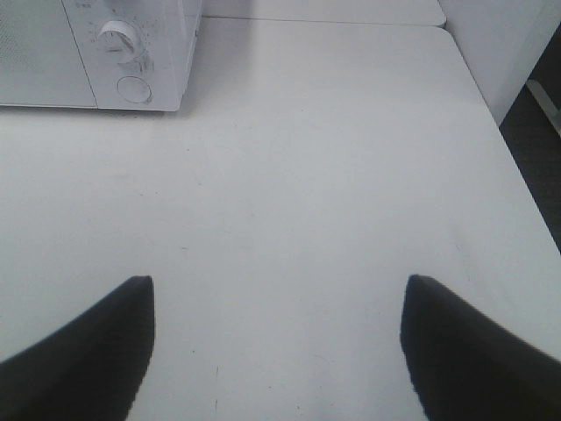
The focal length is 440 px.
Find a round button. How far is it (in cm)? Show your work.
Pixel: (133, 89)
Edges: (117, 89), (150, 89)
Size in pixels = 150 - 117 = 33 px
Physical size ≈ 3.5 cm
Depth = focal length * physical size / size in pixels = 440 * 3.5 / 33 = 46.7 cm
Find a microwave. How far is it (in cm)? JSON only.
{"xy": [117, 54], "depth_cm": 43.5}
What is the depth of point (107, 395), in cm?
9.0
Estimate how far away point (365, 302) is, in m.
0.39
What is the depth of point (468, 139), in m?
0.54
